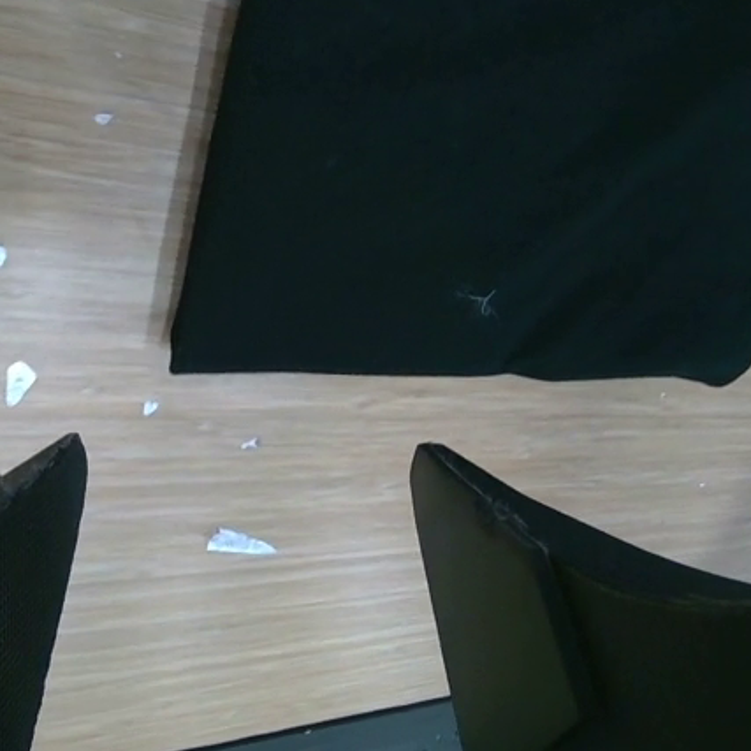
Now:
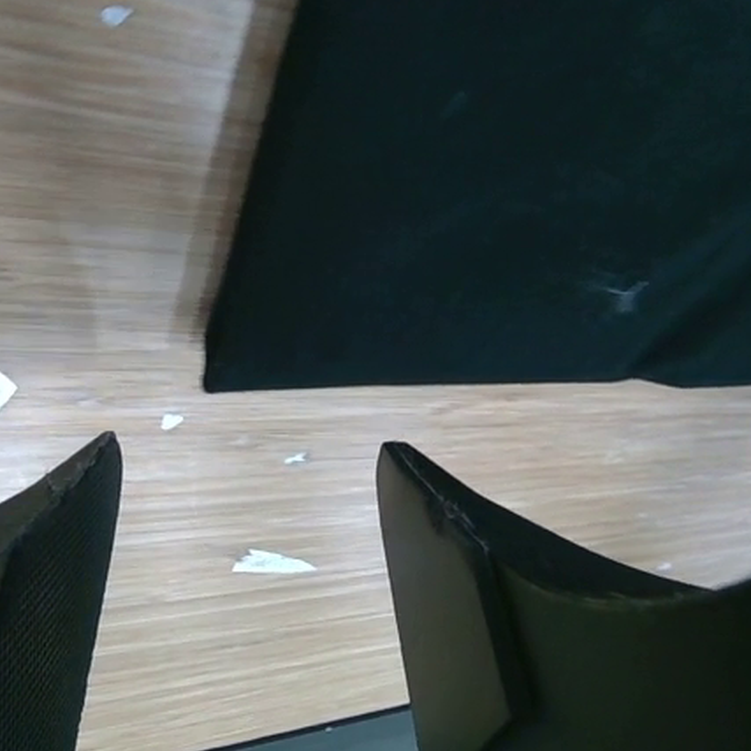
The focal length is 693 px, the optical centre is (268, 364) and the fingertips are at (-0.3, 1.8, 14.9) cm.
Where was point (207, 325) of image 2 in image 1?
[172, 329]
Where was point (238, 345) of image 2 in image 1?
[194, 344]
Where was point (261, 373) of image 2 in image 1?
[214, 366]
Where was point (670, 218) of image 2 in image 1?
[506, 243]
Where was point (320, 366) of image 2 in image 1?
[258, 359]
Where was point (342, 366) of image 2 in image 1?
[274, 359]
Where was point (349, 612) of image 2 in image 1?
[312, 599]
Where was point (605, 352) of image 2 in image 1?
[480, 349]
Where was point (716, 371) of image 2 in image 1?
[575, 367]
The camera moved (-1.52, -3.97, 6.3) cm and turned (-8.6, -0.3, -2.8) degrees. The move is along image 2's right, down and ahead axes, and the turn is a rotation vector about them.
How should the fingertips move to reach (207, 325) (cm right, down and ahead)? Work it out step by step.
Match in image 1: (172, 329)
Lens distortion: small
With the camera's turn undone = (172, 329) rotated by (8.6, 0.3, 2.8) degrees = (178, 219)
Shift in y = 219 - 325 = -106 px
Pixels from centre = 219 - 364 = -145 px
Depth = (focal length * move down - pixels from centre * move ahead) / shift = (693 * (-3.97) - (-145) * 6.3) / (-106) = (-2751.21 - (-913.5)) / (-106) = -1837.71 / (-106) = 17.3 cm
Right of the camera = (x - centre x) * depth / focal length = (207 - 268) * 17.3 / 693 = -1.5 cm
Down from the camera = (y - centre y) * depth / focal length = (325 - 364) * 17.3 / 693 = -1.0 cm
Offset = (right, down, depth) - fingertips = (-1.5, -1.0, 17.3) - (-0.3, 1.8, 14.9) = (-1.2, -2.8, 2.4) cm
Would closing now pinch that exact spot? no
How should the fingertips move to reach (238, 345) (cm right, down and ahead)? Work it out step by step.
Match in image 1: (194, 344)
Lens distortion: small
With the camera's turn undone = (194, 344) rotated by (8.6, 0.3, 2.8) degrees = (200, 235)
Shift in y = 235 - 345 = -110 px
Pixels from centre = 235 - 364 = -129 px
Depth = (focal length * move down - pixels from centre * move ahead) / shift = (693 * (-3.97) - (-129) * 6.3) / (-110) = (-2751.21 - (-812.7)) / (-110) = -1938.51 / (-110) = 17.6 cm
Right of the camera = (x - centre x) * depth / focal length = (238 - 268) * 17.6 / 693 = -0.8 cm
Down from the camera = (y - centre y) * depth / focal length = (345 - 364) * 17.6 / 693 = -0.5 cm
Offset = (right, down, depth) - fingertips = (-0.8, -0.5, 17.6) - (-0.3, 1.8, 14.9) = (-0.5, -2.3, 2.7) cm
Would closing now pinch that exact spot? no
